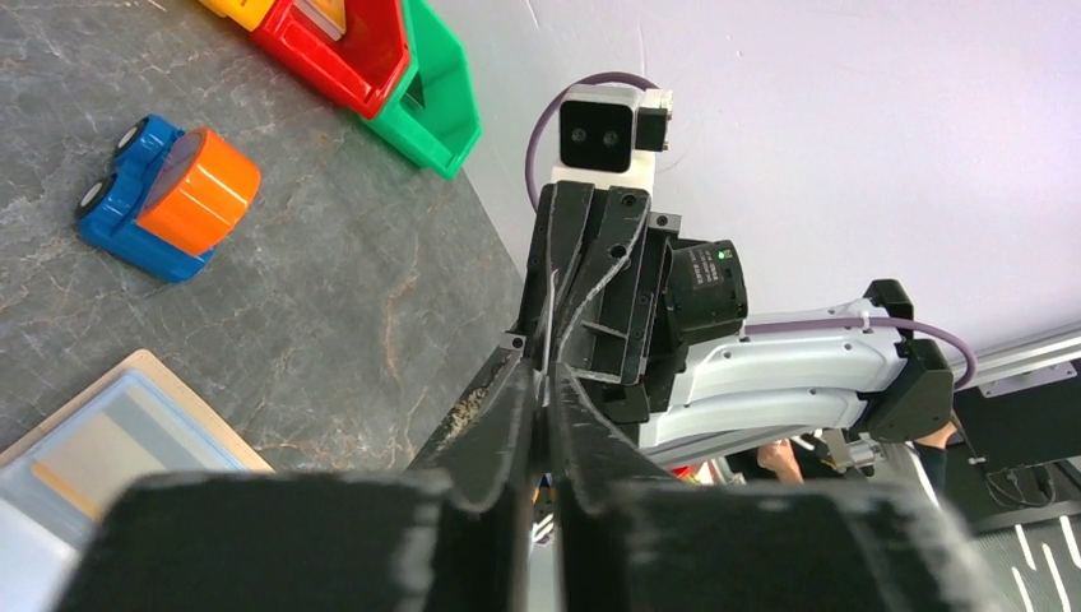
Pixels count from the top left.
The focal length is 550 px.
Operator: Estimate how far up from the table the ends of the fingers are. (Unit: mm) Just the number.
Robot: 229
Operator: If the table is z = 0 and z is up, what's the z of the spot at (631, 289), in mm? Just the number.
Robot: 230
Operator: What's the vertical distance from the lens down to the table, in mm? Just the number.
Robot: 290
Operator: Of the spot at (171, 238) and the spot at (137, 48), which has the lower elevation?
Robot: spot at (137, 48)
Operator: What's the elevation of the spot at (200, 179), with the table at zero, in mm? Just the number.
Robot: 72
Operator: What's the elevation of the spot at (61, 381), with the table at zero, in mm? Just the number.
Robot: 0
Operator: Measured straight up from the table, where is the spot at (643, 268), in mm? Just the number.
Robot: 237
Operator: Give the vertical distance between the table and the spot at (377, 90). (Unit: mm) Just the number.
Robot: 50
